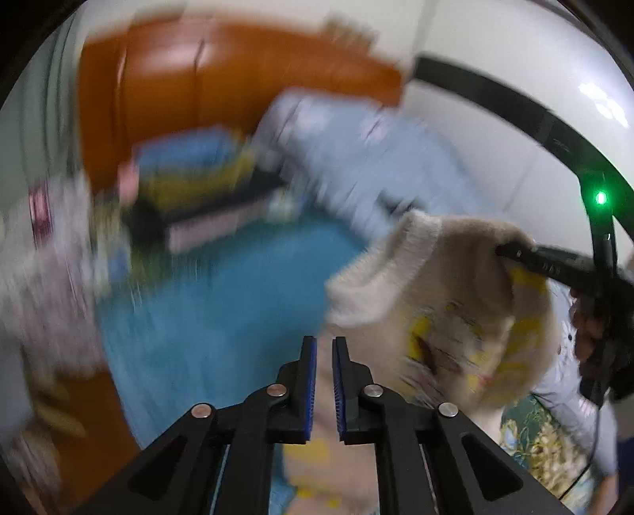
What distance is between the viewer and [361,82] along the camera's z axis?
3.376 ft

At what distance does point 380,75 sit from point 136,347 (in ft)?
5.46

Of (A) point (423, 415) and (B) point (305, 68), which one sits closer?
(A) point (423, 415)

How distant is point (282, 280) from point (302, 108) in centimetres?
67.6

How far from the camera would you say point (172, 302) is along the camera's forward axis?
1.359 feet

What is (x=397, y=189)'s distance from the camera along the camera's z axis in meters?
0.87

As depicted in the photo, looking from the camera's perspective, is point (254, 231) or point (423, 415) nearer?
point (423, 415)

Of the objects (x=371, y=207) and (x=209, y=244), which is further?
(x=371, y=207)

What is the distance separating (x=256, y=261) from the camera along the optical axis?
0.54 meters

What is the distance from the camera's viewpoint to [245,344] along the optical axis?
15.72 inches

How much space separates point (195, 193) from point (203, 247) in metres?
0.13

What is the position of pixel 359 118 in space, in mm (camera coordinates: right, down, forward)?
(168, -667, 862)

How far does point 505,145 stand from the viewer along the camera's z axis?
3.610ft

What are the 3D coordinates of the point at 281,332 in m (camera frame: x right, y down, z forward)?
(-0.070, 0.102, 0.432)

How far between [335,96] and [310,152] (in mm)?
586

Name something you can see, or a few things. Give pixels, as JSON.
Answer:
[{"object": "sweater", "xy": [440, 317]}]

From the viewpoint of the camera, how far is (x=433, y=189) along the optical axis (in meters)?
0.98

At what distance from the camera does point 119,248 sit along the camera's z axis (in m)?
0.46
